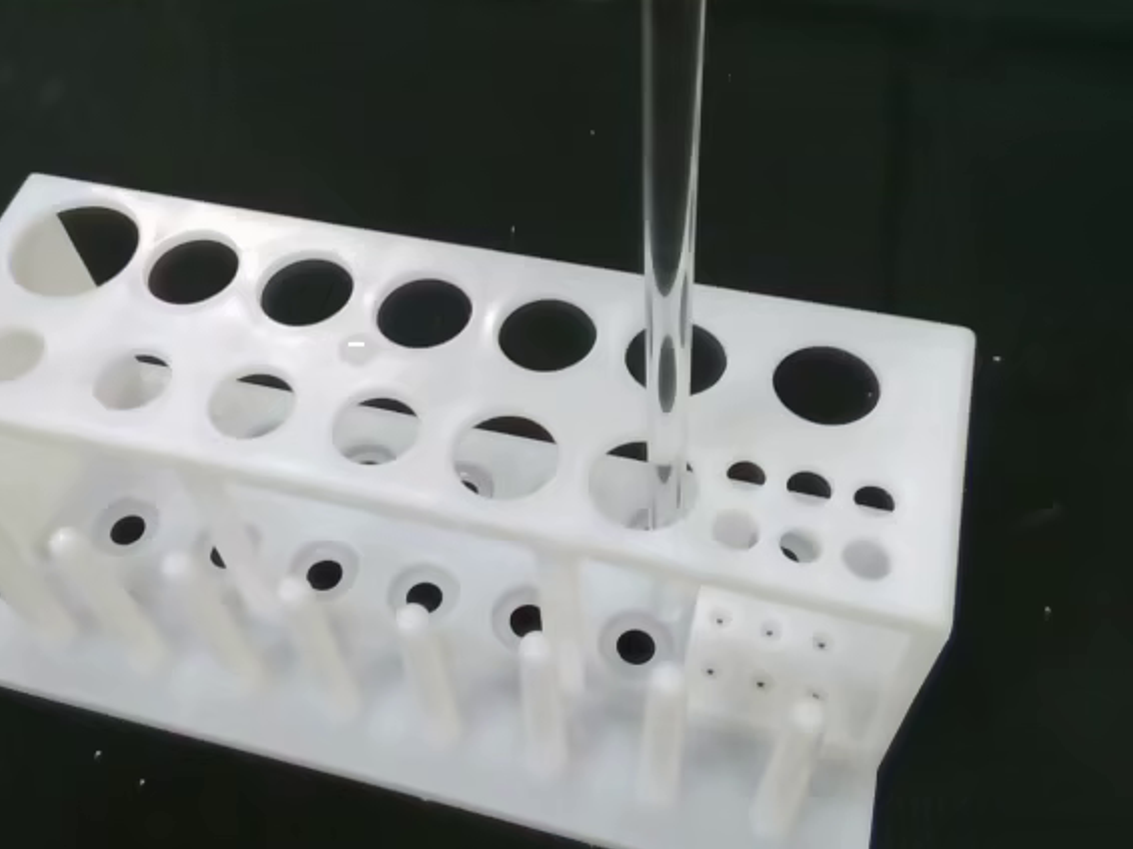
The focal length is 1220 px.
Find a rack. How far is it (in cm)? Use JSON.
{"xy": [453, 503], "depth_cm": 24.1}
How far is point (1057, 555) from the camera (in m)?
0.326
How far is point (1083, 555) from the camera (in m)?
0.326
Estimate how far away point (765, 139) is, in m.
0.422
